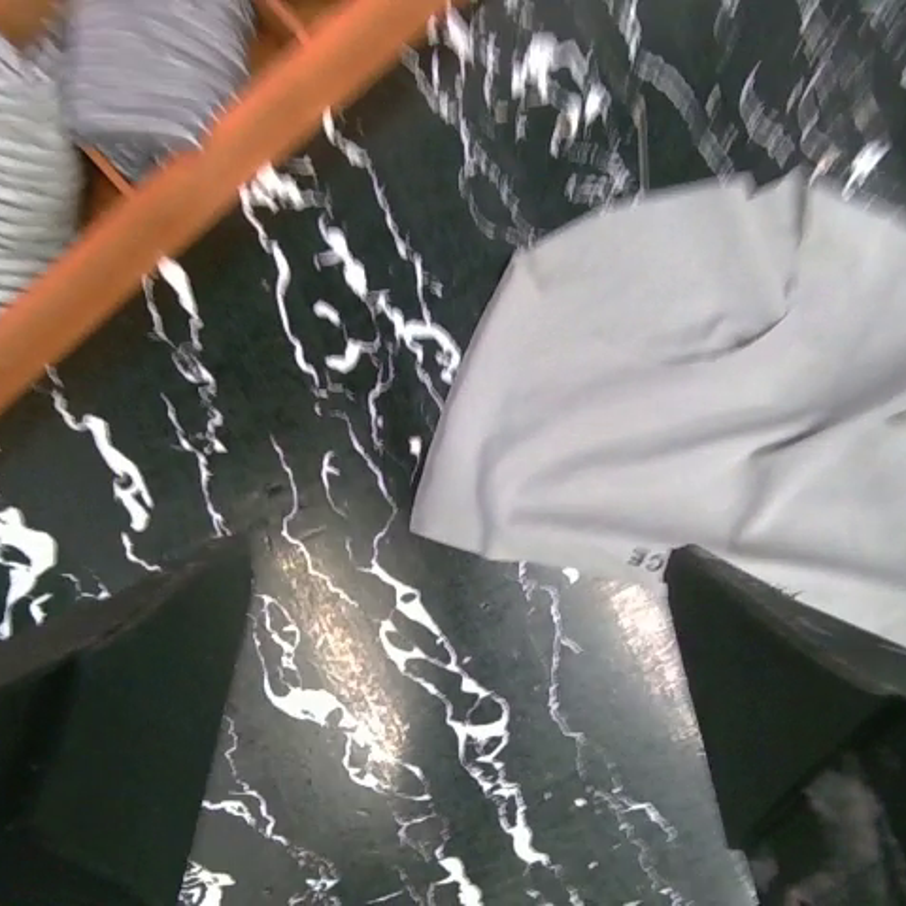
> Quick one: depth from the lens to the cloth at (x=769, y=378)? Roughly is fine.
approx. 325 millimetres
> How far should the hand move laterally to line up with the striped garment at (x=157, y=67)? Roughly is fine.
left by 109 millimetres
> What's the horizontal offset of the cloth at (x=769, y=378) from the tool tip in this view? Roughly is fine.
right by 132 millimetres
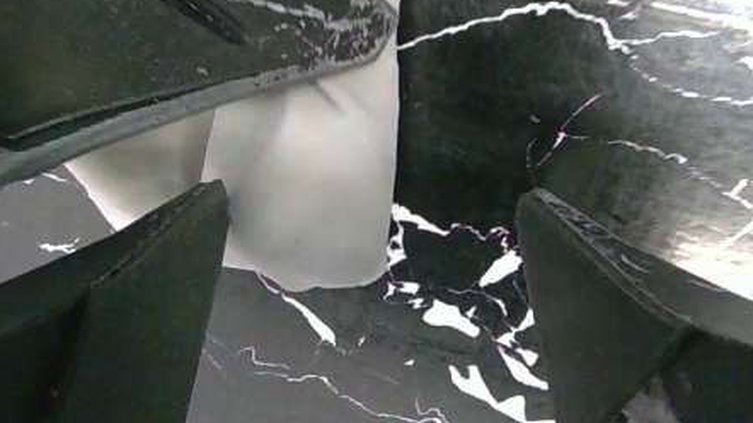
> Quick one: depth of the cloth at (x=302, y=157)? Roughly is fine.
approx. 159 millimetres
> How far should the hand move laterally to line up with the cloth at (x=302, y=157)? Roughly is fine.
left by 16 millimetres
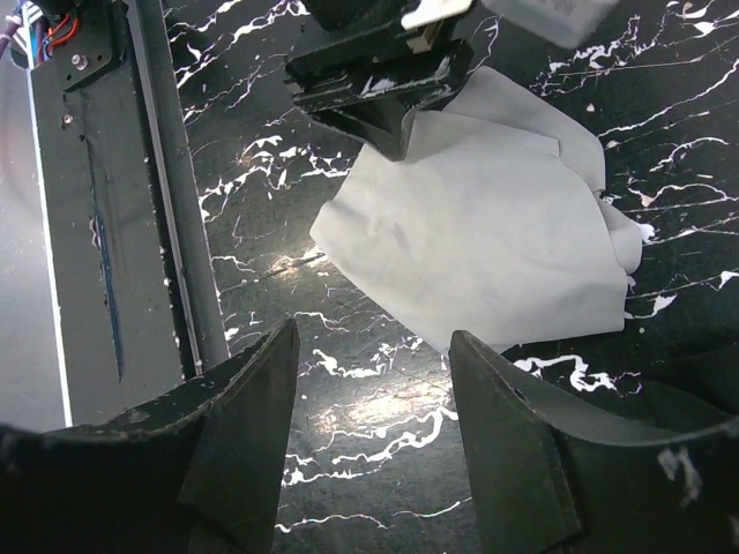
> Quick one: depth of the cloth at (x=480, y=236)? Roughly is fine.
approx. 284 millimetres
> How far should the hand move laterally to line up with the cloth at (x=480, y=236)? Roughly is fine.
right by 69 millimetres
